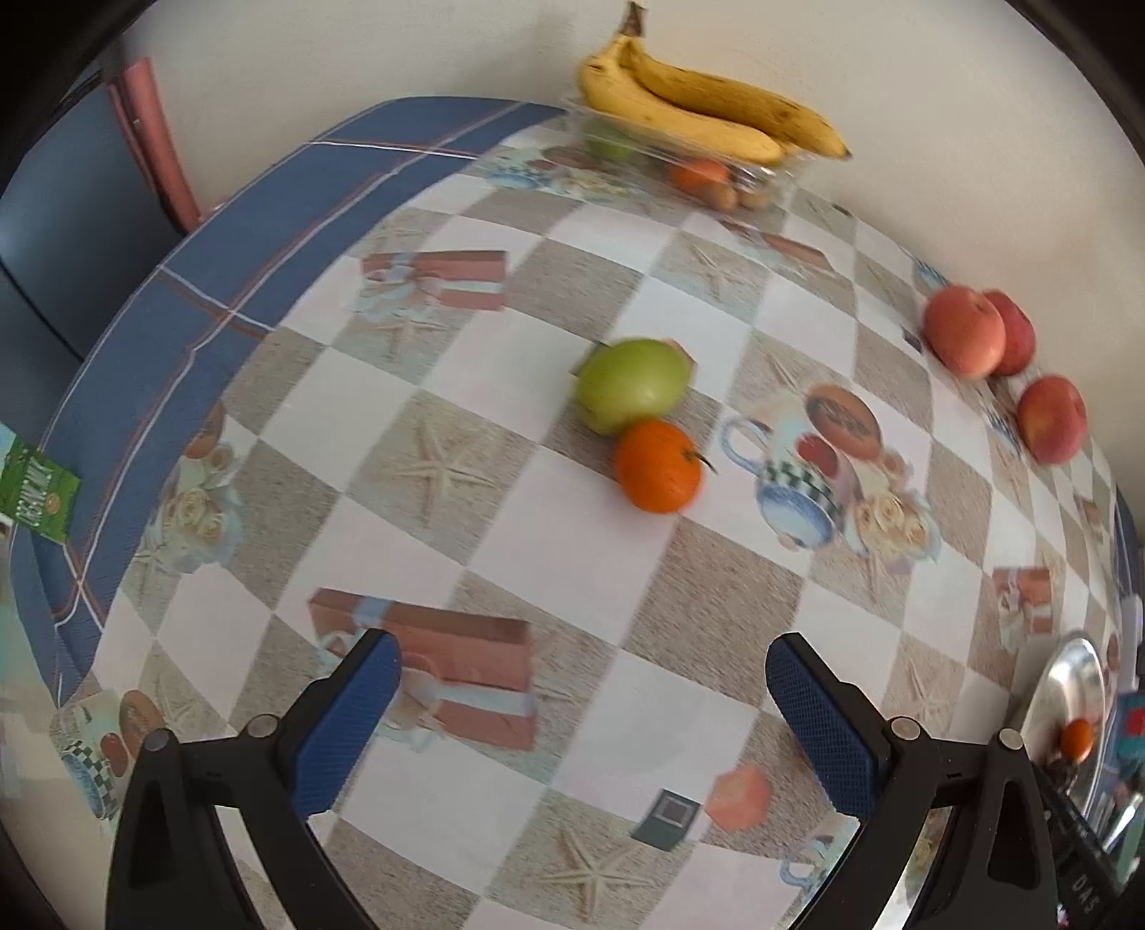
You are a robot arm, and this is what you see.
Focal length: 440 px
Query: To grasp the small orange at (x=658, y=460), what opening width is needed in cm? Roughly is fine. Tell me briefly.
Result: Looks like 3 cm.
Query: For this image, determine the depth of the green fruit at (x=634, y=379). Use cm. Roughly is fine. Tell me briefly.
Result: Looks like 16 cm.
